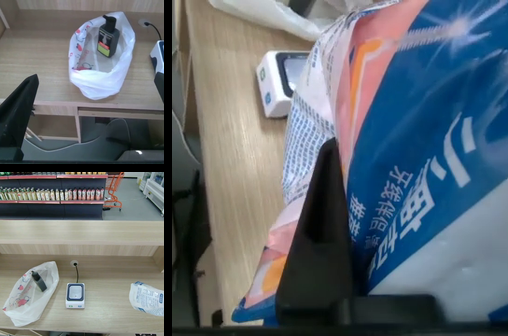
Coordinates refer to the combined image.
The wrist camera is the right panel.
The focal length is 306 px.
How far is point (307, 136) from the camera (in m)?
0.13
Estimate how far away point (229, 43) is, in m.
0.52
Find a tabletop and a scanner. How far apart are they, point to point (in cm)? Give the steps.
Tabletop: pixel (216, 186), depth ≈ 42.0 cm
Scanner: pixel (274, 83), depth ≈ 46.3 cm
Offset in the image plane ≈ 17.1 cm
Depth offset = 46.3 - 42.0 = 4.3 cm
Distance = √(offset in the image plane² + depth offset²) = √(17.1² + 4.3²) = 17.6 cm
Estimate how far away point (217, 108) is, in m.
0.46
